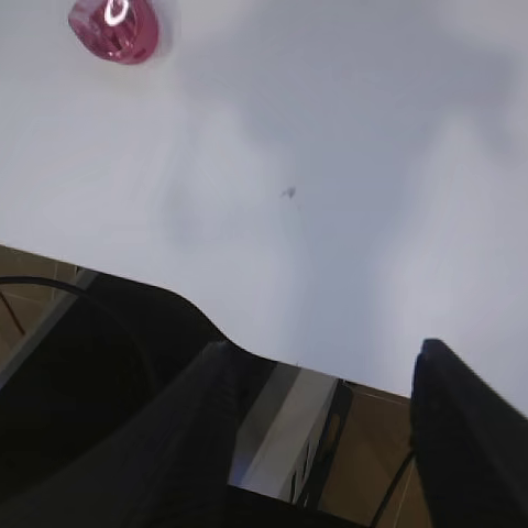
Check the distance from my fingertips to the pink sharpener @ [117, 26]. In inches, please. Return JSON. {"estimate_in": 8.8}
